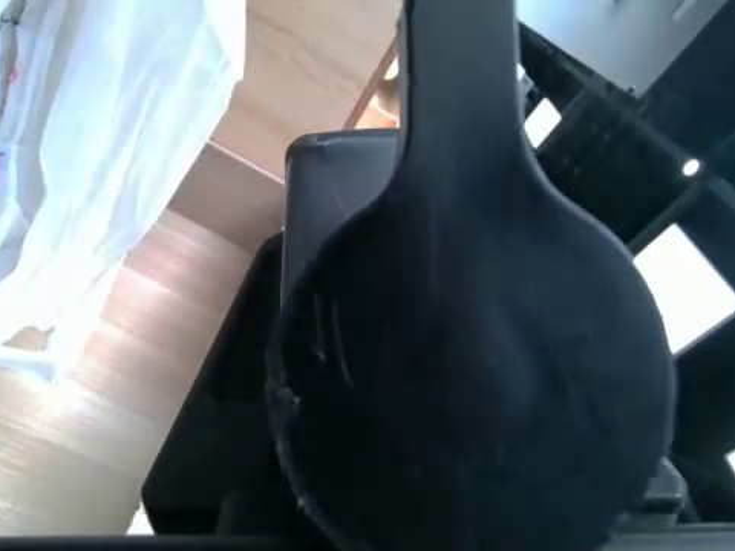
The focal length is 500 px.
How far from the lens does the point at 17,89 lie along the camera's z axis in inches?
13.84

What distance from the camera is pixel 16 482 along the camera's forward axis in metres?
0.408

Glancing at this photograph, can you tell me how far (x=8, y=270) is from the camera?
0.413m

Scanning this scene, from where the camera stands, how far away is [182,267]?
2.376 feet

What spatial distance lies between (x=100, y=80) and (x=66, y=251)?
152 millimetres

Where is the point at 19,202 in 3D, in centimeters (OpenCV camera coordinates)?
(-30.2, -6.3, 41.2)

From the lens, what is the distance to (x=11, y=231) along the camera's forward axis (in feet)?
1.366

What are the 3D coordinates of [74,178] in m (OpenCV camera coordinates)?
(-0.250, -0.083, 0.410)

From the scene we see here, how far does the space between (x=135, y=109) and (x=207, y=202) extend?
404 millimetres

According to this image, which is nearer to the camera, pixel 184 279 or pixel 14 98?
pixel 14 98

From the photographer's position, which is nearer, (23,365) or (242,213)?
(23,365)

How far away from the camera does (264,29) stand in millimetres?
690

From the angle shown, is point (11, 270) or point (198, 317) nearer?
point (11, 270)

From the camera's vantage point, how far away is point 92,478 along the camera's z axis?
445 mm

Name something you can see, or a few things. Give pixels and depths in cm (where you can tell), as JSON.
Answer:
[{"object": "bag", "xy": [69, 169], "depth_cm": 40.6}, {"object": "dark pack", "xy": [483, 352]}]

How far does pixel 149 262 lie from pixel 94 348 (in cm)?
18.2

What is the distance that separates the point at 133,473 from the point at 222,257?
38.9cm

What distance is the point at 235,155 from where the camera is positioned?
0.762 metres
